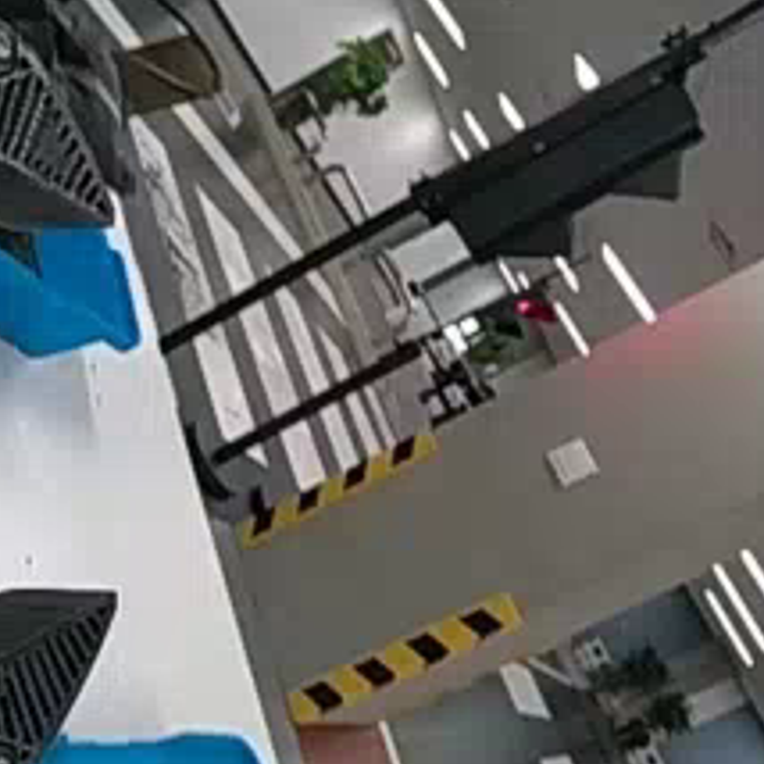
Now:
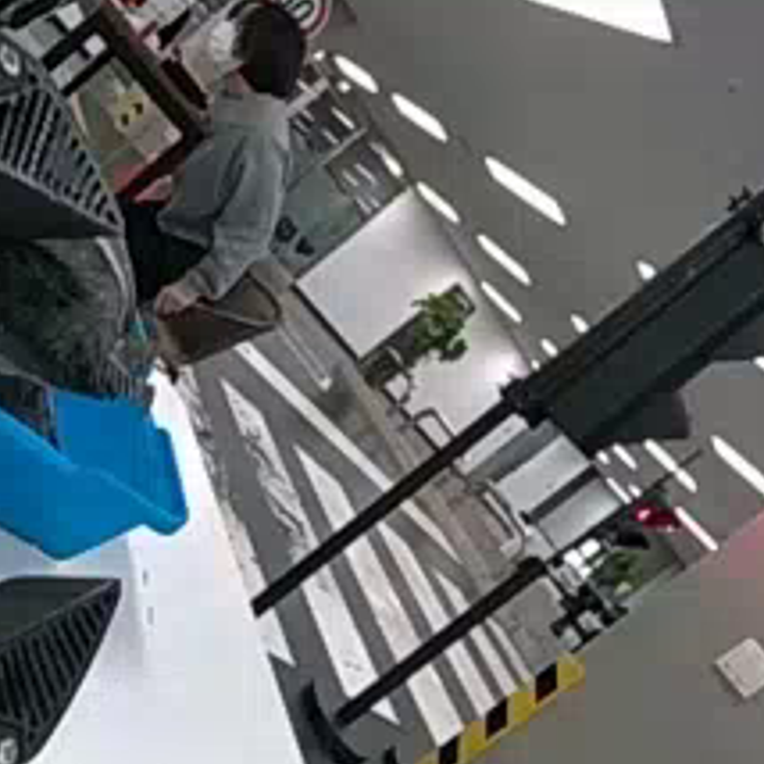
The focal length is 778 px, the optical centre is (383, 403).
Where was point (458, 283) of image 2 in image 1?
[390, 29]
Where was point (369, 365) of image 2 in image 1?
[282, 105]
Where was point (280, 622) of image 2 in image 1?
[168, 366]
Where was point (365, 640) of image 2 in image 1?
[246, 390]
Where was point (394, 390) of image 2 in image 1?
[305, 137]
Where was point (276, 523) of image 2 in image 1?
[171, 266]
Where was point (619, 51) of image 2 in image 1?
out of view
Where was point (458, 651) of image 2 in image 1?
[332, 411]
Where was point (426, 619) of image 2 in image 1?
[305, 375]
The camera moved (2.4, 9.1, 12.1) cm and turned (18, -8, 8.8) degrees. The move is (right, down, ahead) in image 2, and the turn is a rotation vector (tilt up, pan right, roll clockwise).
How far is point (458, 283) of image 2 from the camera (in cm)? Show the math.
Match in image 1: (390, 29)
Lens distortion: small
With the camera's turn undone = (390, 29) rotated by (-18, 8, -8.8) degrees = (459, 291)
Shift in y = 291 - 283 = 8 px, too small to triangulate
Estimated depth ≈ 575.7 cm
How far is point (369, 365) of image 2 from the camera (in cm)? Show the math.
Match in image 1: (282, 105)
Lens distortion: small
With the camera's turn undone = (282, 105) rotated by (-18, 8, -8.8) degrees = (371, 373)
Shift in y = 373 - 365 = 8 px, too small to triangulate
Estimated depth ≈ 580.1 cm
